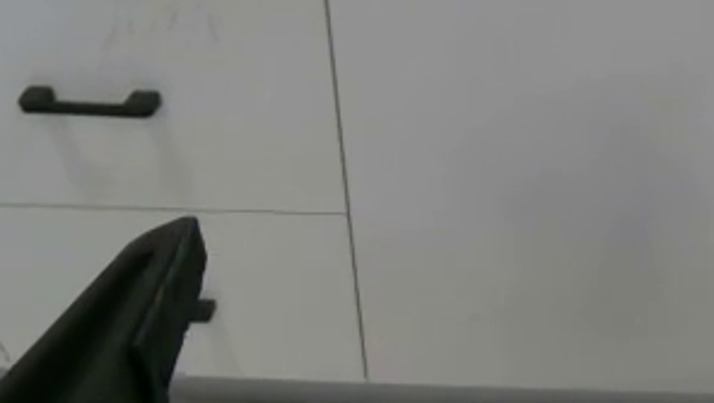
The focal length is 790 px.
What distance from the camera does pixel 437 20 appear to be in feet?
1.85

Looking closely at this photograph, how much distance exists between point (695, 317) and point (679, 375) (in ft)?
0.26

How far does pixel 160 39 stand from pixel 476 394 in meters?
0.48

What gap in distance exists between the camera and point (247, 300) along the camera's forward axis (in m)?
0.75

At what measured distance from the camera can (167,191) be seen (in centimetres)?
68.8

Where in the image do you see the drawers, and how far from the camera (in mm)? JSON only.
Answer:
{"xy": [83, 71], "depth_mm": 634}

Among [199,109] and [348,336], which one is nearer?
[199,109]

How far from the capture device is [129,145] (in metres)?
0.67

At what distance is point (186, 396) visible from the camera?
0.91 meters

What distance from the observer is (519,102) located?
589mm

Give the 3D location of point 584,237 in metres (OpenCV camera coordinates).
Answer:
(0.193, 0.031, 0.649)

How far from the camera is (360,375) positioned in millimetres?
782

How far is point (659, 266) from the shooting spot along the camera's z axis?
2.157 ft

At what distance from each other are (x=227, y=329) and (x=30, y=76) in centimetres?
27.9

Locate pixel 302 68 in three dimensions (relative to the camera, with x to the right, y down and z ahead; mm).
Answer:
(-37, -95, 603)

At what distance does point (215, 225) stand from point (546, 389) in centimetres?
39.8

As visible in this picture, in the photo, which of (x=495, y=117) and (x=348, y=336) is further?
(x=348, y=336)

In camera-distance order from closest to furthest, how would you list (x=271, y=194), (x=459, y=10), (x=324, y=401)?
(x=459, y=10), (x=271, y=194), (x=324, y=401)
